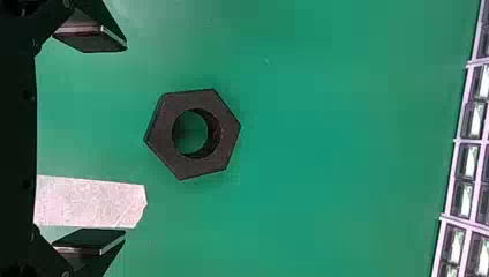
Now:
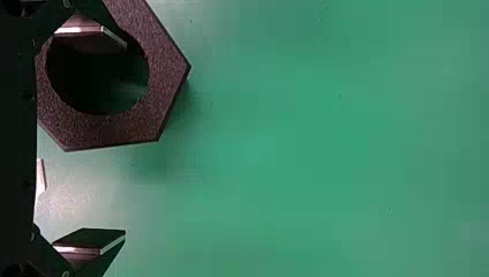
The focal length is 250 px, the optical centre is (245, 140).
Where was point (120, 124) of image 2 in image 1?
[207, 161]
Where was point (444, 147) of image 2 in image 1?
[382, 153]
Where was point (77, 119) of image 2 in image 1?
[186, 161]
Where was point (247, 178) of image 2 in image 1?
[264, 185]
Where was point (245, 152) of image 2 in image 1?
[262, 169]
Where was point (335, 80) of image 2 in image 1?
[312, 117]
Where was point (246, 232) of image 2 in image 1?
[265, 221]
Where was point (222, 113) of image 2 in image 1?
[247, 145]
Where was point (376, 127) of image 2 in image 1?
[339, 145]
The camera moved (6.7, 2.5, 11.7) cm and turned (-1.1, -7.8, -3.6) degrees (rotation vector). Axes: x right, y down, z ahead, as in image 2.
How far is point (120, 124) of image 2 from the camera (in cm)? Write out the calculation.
Match in image 1: (207, 161)
Lens distortion: small
Without the rotation = (207, 161) rotated by (1.1, 7.8, 3.6) degrees = (240, 155)
Shift in x = 240 - 120 = 120 px
Pixels from centre = 240 - 245 = -5 px
Depth = (focal length × move right - pixels from centre × move ahead) / shift = (250 × 6.7 - (-5) × 11.7) / 120 = (1675 - (-58.5)) / 120 = 1733.5 / 120 = 14.4 cm
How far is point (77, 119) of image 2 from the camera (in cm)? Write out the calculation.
Match in image 1: (186, 161)
Lens distortion: small
Without the rotation = (186, 161) rotated by (1.1, 7.8, 3.6) degrees = (220, 153)
Shift in x = 220 - 77 = 143 px
Pixels from centre = 220 - 245 = -25 px
Depth = (focal length × move right - pixels from centre × move ahead) / shift = (250 × 6.7 - (-25) × 11.7) / 143 = (1675 - (-292.5)) / 143 = 1967.5 / 143 = 13.8 cm
